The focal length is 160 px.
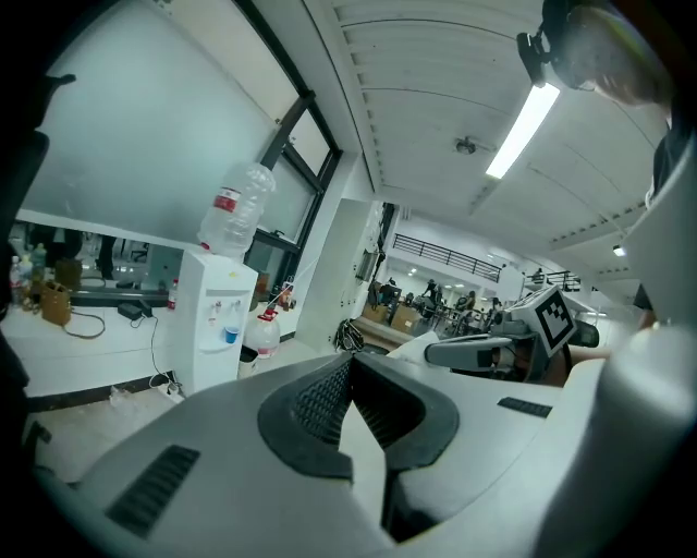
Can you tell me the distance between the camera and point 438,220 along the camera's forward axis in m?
5.401

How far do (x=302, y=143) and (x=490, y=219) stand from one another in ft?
11.057

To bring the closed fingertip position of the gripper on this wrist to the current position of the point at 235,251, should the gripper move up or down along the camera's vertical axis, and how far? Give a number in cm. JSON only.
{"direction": "up", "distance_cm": 17.8}

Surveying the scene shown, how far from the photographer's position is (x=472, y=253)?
5156 mm

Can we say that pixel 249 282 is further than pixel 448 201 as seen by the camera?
No

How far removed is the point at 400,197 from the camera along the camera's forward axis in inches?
118.01

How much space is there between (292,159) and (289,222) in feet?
2.259

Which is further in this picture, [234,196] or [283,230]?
[283,230]

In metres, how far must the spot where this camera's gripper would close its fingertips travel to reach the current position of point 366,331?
2.853

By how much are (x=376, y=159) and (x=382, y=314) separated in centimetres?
283.3

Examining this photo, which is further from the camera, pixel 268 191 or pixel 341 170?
pixel 341 170

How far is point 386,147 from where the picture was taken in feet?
6.731

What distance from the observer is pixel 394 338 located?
2.672 metres

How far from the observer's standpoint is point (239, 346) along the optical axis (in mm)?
809

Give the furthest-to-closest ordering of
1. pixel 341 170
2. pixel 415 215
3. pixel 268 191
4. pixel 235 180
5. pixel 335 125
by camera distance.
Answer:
1. pixel 415 215
2. pixel 341 170
3. pixel 335 125
4. pixel 268 191
5. pixel 235 180

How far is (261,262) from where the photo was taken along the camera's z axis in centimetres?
190.4

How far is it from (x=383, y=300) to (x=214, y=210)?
3.133 metres

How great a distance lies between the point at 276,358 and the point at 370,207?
77.04 inches

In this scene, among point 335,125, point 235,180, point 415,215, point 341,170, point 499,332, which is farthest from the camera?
point 415,215

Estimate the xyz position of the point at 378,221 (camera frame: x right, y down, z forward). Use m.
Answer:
(0.430, -0.817, 2.334)

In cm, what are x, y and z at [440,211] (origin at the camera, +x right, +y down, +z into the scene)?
(174.0, -124.4, 278.5)

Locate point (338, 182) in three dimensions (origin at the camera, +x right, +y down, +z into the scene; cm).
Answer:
(-14.8, -126.5, 201.7)

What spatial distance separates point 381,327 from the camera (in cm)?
288.3

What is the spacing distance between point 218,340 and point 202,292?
0.995ft

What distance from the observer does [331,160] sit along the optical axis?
2.051 metres

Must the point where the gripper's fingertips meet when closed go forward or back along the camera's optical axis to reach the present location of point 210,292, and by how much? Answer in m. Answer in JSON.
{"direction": "forward", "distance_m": 0.484}

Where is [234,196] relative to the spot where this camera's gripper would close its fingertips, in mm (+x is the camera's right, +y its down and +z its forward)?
(-521, -414, 496)
